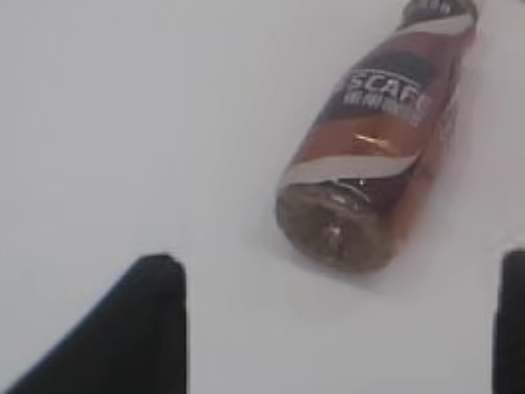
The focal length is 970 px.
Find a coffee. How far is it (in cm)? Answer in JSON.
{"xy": [379, 153], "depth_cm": 39.6}
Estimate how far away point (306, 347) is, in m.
0.402
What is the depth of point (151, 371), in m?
0.100
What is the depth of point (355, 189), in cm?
38.5
